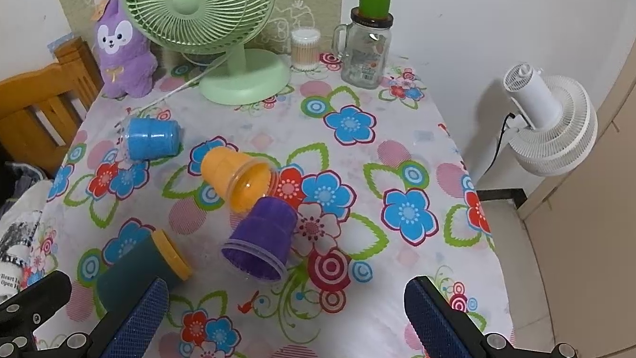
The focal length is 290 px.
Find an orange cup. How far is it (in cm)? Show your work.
Location: (221, 170)
Edges: (217, 193), (256, 157)
Size in pixels = √((256 - 217)² + (193 - 157)²) = 53 px
Real size ≈ 6.2 cm
Depth = focal length · real size / size in pixels = 290 · 6.2 / 53 = 33.9 cm
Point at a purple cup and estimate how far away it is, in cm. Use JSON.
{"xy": [257, 247], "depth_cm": 26.7}
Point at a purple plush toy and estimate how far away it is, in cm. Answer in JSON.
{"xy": [126, 62], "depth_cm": 45.9}
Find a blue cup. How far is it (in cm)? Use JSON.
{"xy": [150, 138], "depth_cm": 38.8}
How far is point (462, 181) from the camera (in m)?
0.384
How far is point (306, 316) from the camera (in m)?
0.297
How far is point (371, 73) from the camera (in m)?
0.463
